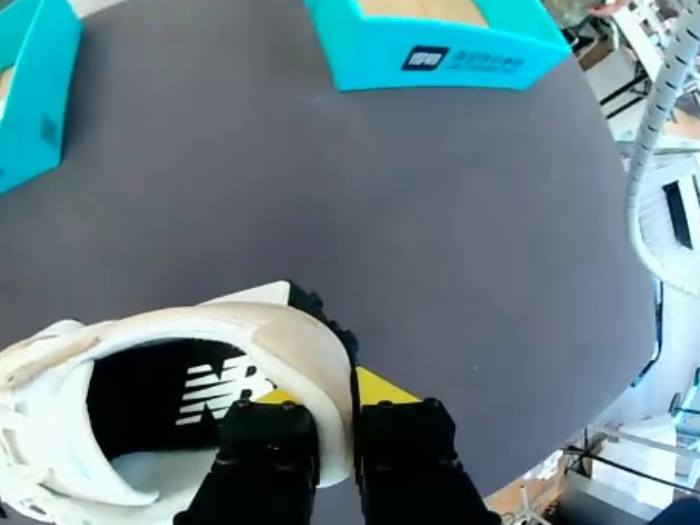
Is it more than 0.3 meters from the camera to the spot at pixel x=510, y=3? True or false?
True

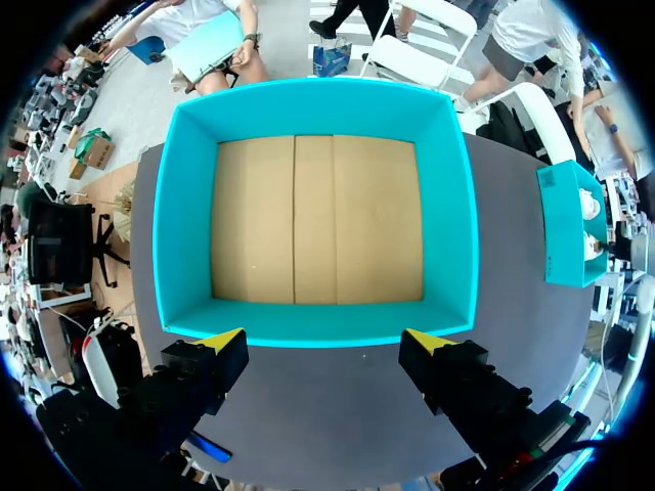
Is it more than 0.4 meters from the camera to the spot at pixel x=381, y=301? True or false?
False

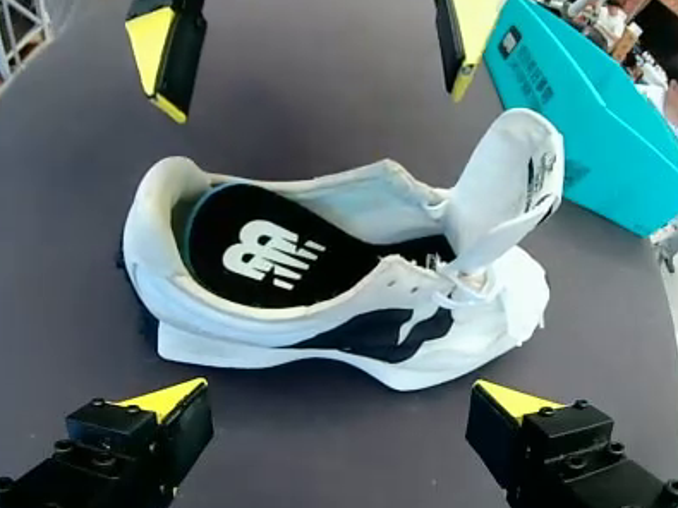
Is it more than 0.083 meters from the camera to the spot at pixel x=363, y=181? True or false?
True

